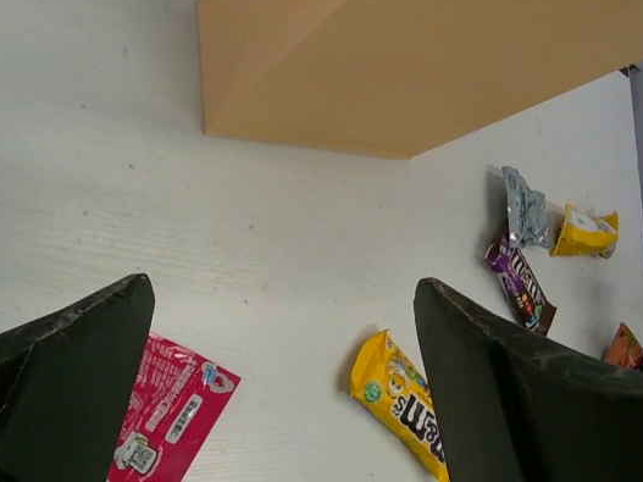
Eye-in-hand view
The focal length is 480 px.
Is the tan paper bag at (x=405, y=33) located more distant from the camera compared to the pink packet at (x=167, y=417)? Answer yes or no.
no
